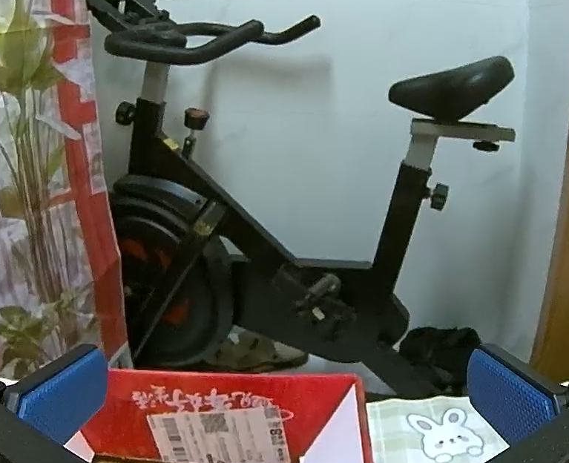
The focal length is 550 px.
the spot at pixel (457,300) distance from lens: 56.8 in
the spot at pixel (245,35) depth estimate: 33.8 in
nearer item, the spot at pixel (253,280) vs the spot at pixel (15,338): the spot at pixel (15,338)
